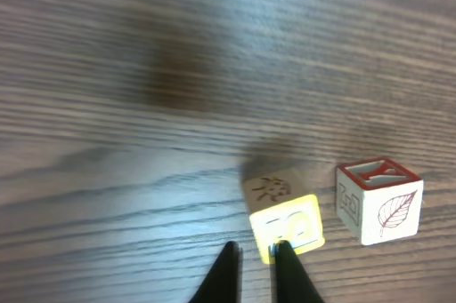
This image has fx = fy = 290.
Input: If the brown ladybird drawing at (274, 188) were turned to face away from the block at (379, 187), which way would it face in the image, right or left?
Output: Left.
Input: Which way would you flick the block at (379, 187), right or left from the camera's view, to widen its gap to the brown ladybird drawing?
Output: Right.
